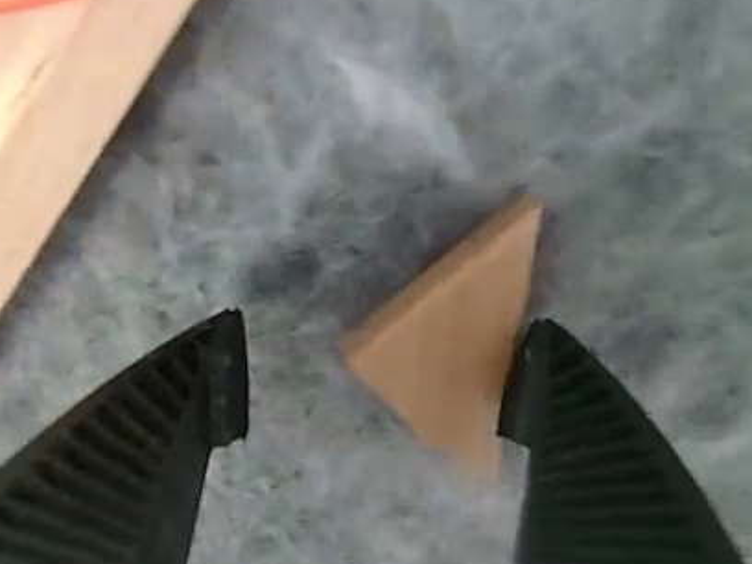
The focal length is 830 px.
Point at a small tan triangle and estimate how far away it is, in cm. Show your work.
Position in the image: (452, 329)
Endpoints: (374, 313), (517, 339)
Size in pixels = √((517 − 374)² + (339 − 313)²) = 145 px
Physical size ≈ 2.1 cm
Depth = focal length × physical size ÷ size in pixels = 830 × 2.1 ÷ 145 = 12.0 cm
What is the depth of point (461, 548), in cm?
14.4
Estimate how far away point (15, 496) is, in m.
0.089
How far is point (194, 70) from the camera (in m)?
0.113
